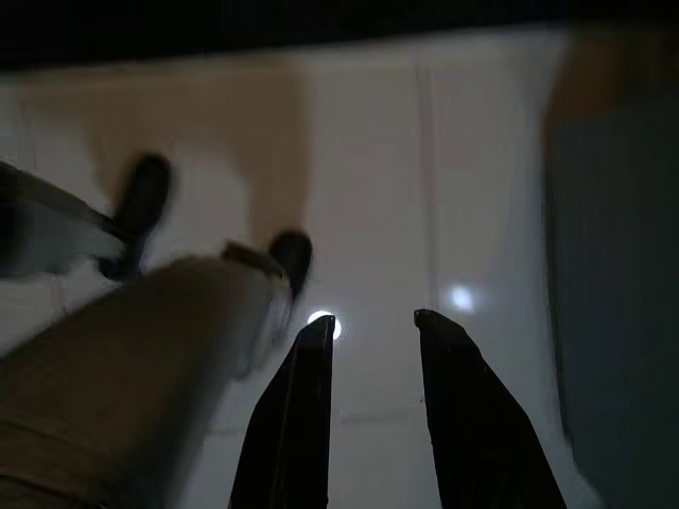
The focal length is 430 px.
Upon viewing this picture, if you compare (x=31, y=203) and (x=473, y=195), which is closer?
(x=31, y=203)

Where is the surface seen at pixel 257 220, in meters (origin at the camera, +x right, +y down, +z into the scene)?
(-0.120, -0.043, 0.625)

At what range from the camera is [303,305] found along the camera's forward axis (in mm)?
639

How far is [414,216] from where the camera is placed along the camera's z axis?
62.6 cm

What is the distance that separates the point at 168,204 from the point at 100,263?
139 mm

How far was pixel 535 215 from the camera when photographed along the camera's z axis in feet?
2.051

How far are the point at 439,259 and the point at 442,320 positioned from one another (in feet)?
1.797

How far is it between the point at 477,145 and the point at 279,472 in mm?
611

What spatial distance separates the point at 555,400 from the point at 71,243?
681mm

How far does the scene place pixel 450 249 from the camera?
63.2 centimetres

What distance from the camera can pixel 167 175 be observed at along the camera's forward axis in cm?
60.7

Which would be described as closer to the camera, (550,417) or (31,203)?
(31,203)

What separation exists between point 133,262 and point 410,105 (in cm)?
42.5

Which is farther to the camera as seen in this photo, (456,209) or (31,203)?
(456,209)

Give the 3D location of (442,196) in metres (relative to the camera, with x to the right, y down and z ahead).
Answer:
(0.149, -0.076, 0.622)

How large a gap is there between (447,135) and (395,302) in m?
0.254

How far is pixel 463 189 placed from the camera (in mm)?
620

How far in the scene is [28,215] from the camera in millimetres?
341

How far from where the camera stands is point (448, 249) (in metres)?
0.632

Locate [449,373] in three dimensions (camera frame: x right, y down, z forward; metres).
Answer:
(0.021, 0.024, 0.084)

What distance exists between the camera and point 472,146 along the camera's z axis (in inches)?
24.11
